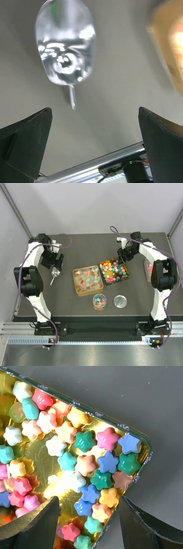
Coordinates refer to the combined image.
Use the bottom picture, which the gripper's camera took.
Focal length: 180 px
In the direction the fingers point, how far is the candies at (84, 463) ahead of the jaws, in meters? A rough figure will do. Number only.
0.06

